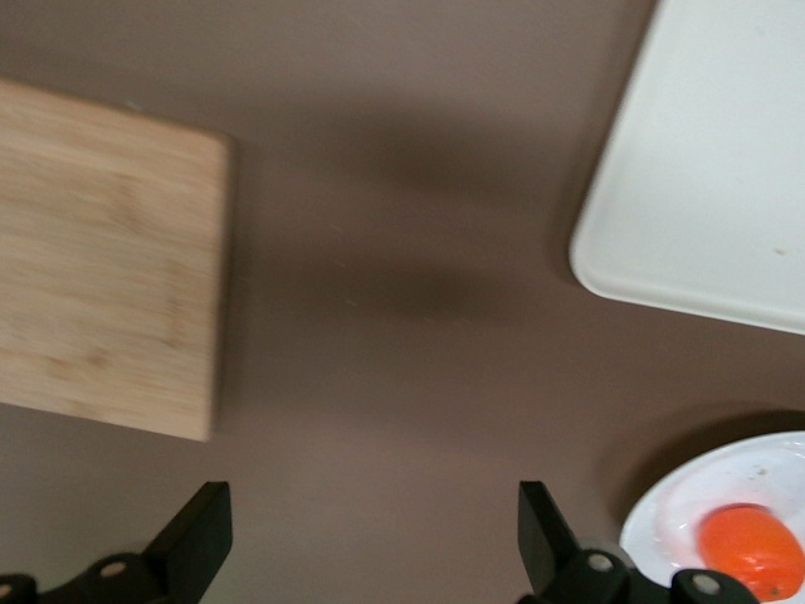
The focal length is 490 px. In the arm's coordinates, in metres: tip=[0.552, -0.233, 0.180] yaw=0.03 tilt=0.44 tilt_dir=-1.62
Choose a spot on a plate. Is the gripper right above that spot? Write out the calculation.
Plate: pixel (755, 468)
Going straight down, the gripper lands at: (399, 259)
Error right in the image ≈ 0.286 m
Error up in the image ≈ -0.181 m
Image right, in the arm's axes = (cos(yaw), sin(yaw)) = (cos(0.03), sin(0.03)) = (1.000, 0.030)
Image up, in the arm's axes = (-sin(yaw), cos(yaw)) = (-0.030, 1.000)
Move = error right · image right + error up · image up = 0.286 · (1.000, 0.030) + (-0.181) · (-0.030, 1.000) = (0.291, -0.172) m
New position = tip + move = (0.552, -0.233) + (0.291, -0.172) = (0.843, -0.405) m
Length of the move = √(0.291² + (-0.172)²) = 0.338 m
Lined up (within 0.02 m)? 0.338 ≥ 0.02, so no
